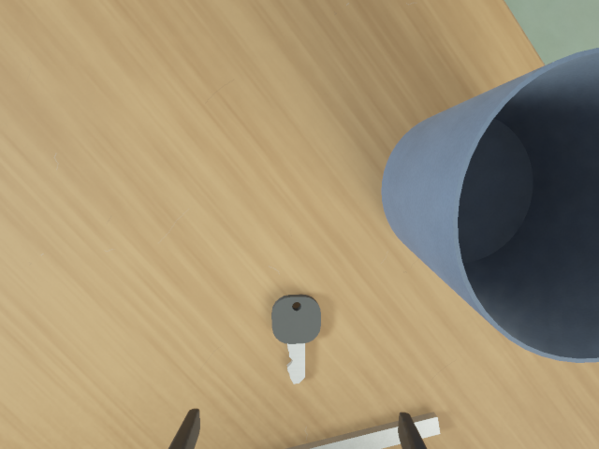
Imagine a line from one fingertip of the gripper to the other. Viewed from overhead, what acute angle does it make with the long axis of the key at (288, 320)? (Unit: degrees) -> approximately 90 deg
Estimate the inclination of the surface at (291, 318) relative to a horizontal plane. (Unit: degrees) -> approximately 0 deg
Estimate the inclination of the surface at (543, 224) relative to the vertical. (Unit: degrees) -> approximately 5 deg
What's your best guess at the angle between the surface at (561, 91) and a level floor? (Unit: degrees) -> approximately 85 deg
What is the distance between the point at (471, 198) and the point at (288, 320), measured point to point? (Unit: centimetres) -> approximately 9.5 cm
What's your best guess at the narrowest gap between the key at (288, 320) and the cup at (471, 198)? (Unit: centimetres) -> approximately 4.6 cm
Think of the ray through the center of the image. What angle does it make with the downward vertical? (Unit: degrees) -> approximately 11 deg
